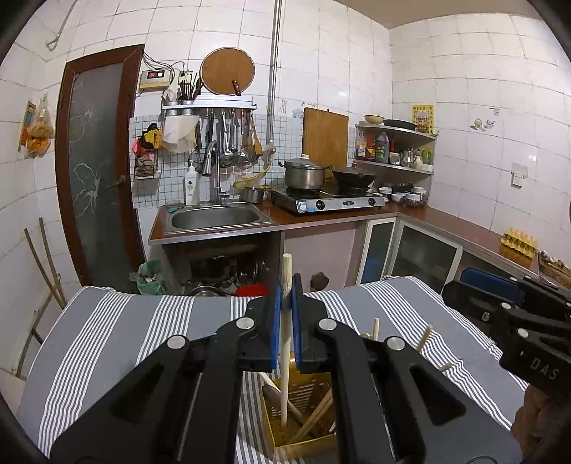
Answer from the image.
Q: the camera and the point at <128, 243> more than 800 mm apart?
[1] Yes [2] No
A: [1] Yes
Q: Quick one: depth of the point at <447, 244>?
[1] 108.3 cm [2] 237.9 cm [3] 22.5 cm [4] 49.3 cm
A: [1] 108.3 cm
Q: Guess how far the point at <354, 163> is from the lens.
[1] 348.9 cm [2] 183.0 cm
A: [2] 183.0 cm
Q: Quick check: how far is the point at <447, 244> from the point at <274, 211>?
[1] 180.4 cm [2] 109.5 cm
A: [2] 109.5 cm
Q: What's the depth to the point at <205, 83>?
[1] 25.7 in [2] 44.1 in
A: [2] 44.1 in
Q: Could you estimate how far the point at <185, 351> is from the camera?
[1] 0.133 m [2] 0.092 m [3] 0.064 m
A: [3] 0.064 m
